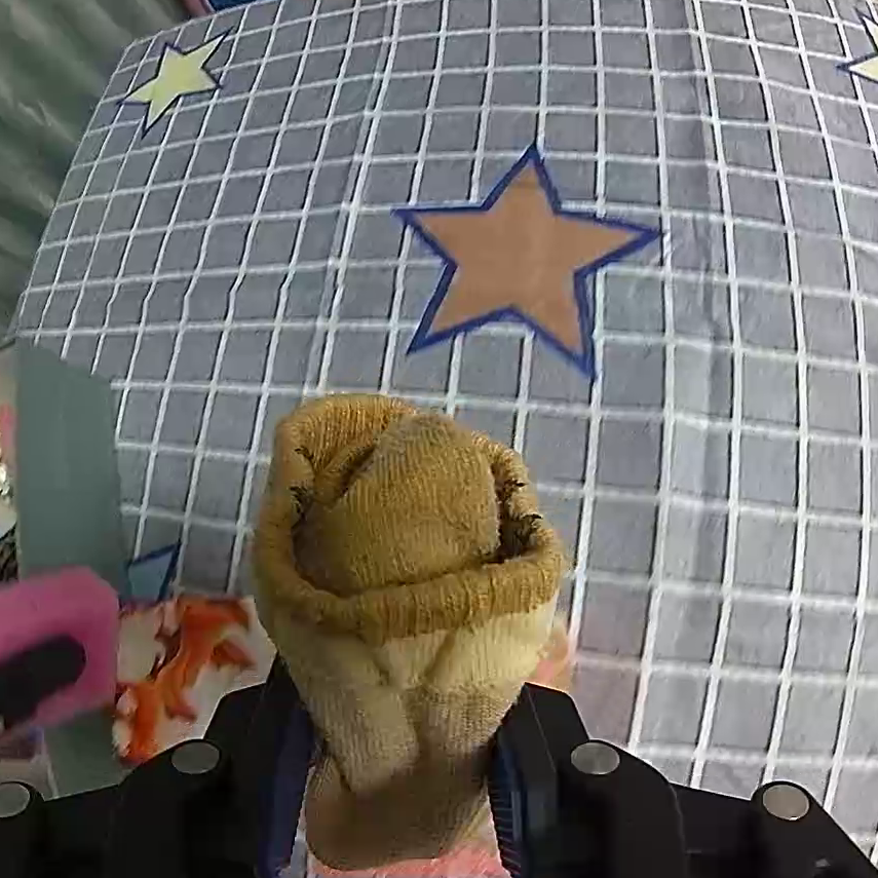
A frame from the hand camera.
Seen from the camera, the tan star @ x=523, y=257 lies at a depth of 340 millimetres.
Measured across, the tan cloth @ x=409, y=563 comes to 38 millimetres.
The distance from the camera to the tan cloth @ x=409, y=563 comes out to 78 millimetres.
